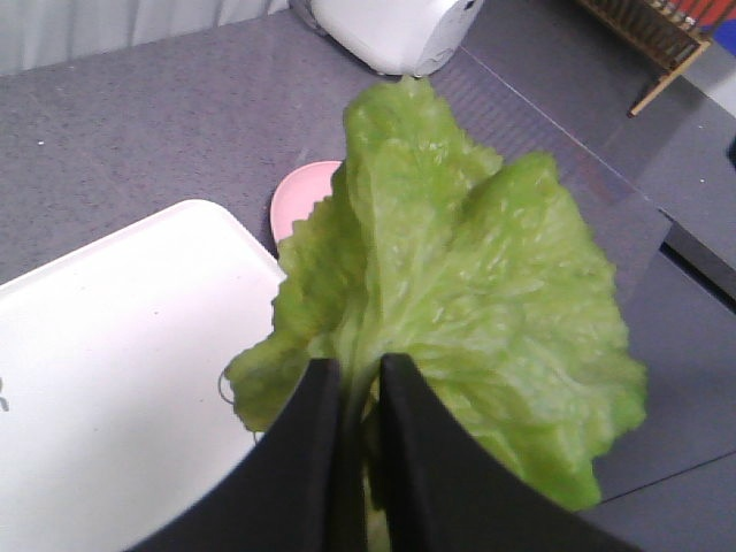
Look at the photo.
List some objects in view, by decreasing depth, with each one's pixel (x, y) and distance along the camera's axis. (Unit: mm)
pink plate: [294, 198]; 596 mm
white cutting board: [115, 420]; 421 mm

